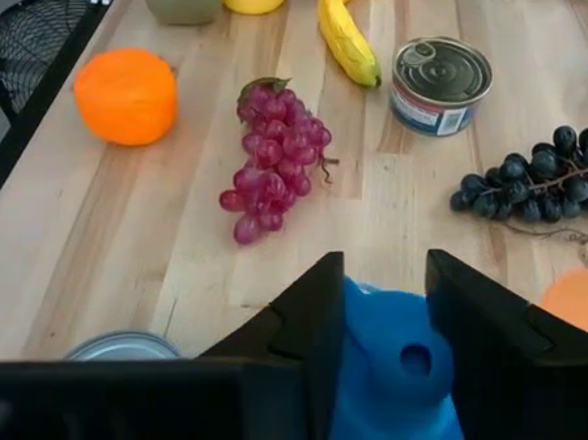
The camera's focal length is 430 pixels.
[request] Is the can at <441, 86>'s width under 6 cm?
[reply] No
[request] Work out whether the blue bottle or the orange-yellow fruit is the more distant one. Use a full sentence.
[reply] Depth comparison of the blue bottle and the orange-yellow fruit: the farther is the orange-yellow fruit.
